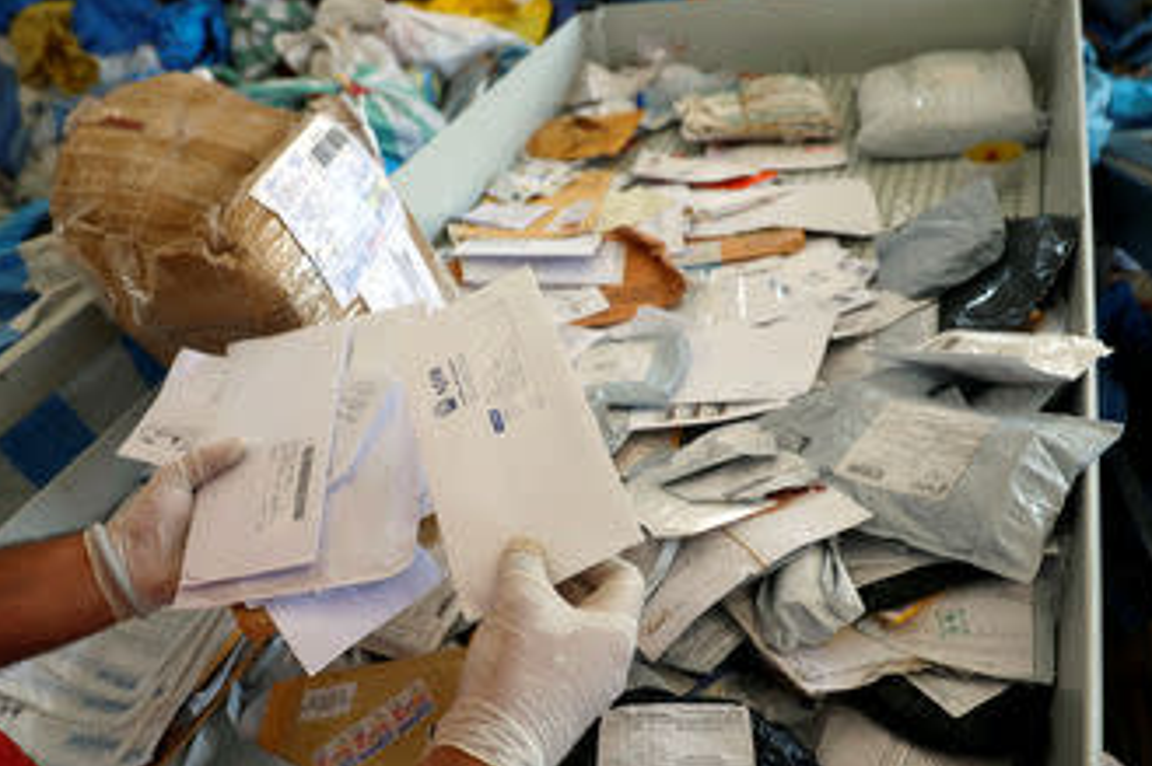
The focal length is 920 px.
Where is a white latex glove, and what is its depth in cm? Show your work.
Pixel: (540, 666)
Opposite edges: (488, 764), (611, 561)
Size in the image = sqrt((611 - 488)**2 + (764 - 561)**2) = 237 px
Real size ~ 15.8 cm
Depth = focal length * real size / size in the image = 920 * 15.8 / 237 = 61.3 cm
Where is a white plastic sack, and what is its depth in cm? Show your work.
Pixel: (947, 103)
Opposite edges: (859, 113), (1031, 92)
Size in the image = sqrt((1031 - 859)**2 + (113 - 92)**2) = 173 px
Real size ~ 26.1 cm
Depth = focal length * real size / size in the image = 920 * 26.1 / 173 = 138.8 cm
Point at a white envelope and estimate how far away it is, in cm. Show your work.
Pixel: (509, 438)
Opposite edges: (463, 299), (558, 578)
Size in the image = sqrt((558 - 463)**2 + (578 - 299)**2) = 295 px
Real size ~ 22.0 cm
Depth = focal length * real size / size in the image = 920 * 22.0 / 295 = 68.6 cm
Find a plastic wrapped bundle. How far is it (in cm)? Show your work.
Pixel: (211, 215)
Opposite edges: (57, 162), (442, 292)
Size in the image = sqrt((442 - 57)**2 + (292 - 162)**2) = 406 px
Real size ~ 38.8 cm
Depth = focal length * real size / size in the image = 920 * 38.8 / 406 = 87.9 cm
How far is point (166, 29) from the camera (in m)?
1.857
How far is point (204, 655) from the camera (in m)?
0.792
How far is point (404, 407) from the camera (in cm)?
74.1
